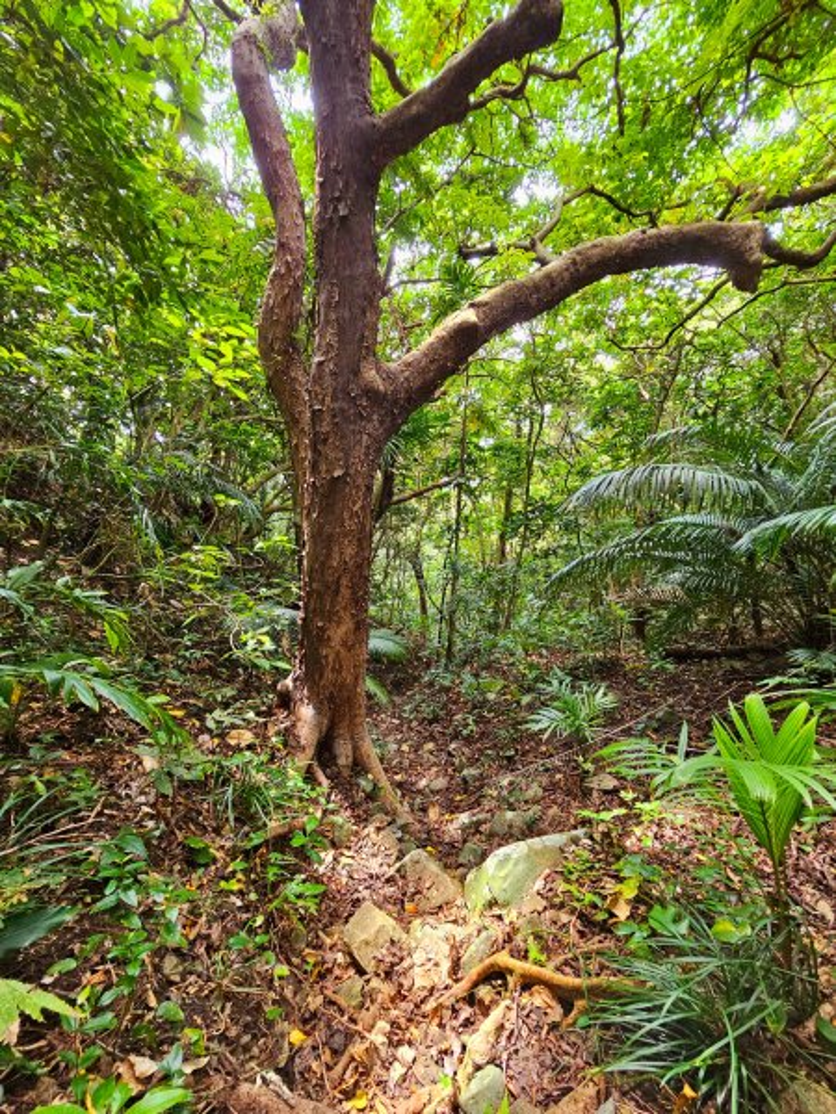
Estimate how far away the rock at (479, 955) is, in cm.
165.4
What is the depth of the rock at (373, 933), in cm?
177.2
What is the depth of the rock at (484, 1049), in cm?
137.7
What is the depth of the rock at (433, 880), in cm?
204.9
